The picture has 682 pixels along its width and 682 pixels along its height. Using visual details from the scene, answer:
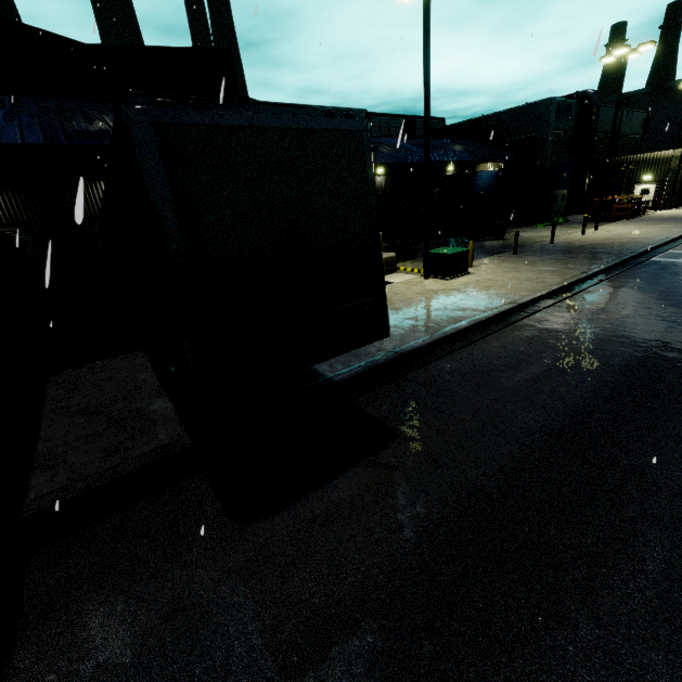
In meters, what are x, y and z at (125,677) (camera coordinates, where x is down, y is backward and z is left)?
(2.91, -3.03, 1.86)

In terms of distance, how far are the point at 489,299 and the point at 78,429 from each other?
36.5 feet

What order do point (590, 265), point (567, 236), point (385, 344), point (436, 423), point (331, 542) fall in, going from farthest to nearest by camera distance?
point (567, 236)
point (590, 265)
point (385, 344)
point (436, 423)
point (331, 542)

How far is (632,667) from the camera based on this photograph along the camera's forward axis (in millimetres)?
2757

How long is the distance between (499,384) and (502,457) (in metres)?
2.17

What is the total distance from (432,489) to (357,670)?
2.16 meters

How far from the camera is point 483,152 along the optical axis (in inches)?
1234

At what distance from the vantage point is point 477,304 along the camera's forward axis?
1089cm

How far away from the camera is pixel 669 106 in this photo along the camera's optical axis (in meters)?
54.0

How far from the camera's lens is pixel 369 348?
8.44m

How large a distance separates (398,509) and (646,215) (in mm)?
37376

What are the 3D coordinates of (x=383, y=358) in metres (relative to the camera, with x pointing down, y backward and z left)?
(0.39, -7.80, -0.97)

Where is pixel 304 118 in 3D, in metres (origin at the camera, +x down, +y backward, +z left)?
(-2.38, -3.72, 0.39)

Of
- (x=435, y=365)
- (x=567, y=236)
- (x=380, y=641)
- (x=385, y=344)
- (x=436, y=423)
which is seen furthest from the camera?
(x=567, y=236)

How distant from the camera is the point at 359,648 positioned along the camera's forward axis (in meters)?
3.05

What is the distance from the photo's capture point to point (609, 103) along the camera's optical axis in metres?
59.6

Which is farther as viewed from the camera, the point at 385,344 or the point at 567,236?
the point at 567,236

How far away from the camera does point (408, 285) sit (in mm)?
13907

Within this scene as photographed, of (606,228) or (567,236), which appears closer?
(567,236)

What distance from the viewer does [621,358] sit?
739 centimetres

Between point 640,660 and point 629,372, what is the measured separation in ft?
18.3

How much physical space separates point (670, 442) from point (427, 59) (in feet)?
42.8

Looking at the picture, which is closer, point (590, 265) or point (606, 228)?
point (590, 265)
